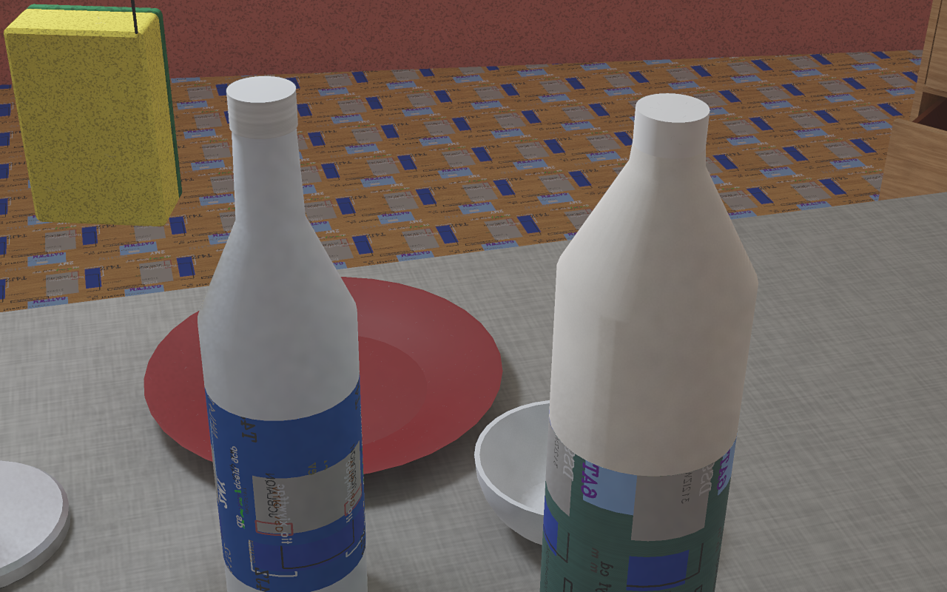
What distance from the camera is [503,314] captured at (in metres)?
0.997

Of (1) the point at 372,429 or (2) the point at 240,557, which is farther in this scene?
(1) the point at 372,429

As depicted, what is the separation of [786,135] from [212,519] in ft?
8.969

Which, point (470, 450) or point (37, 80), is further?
point (470, 450)

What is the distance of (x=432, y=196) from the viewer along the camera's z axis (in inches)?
118.25

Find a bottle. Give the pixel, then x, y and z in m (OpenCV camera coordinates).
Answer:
(647, 371), at (0.073, 0.031, 0.562)

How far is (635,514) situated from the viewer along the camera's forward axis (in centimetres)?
60.2

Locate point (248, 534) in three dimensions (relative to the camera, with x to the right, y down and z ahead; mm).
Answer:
(-112, 119, 671)

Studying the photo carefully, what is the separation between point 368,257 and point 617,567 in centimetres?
217.2

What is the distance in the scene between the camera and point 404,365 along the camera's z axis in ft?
3.051

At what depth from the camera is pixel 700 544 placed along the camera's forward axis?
62.2 centimetres

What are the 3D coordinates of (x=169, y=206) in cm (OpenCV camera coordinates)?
(-15.2, -4.5, 67.0)

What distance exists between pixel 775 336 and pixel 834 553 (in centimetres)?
23.2

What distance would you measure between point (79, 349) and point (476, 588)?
36.7 centimetres

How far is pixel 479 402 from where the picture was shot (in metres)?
0.867

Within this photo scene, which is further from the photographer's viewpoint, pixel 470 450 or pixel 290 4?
pixel 290 4

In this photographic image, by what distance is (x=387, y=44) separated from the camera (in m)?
3.612

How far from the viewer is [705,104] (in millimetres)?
550
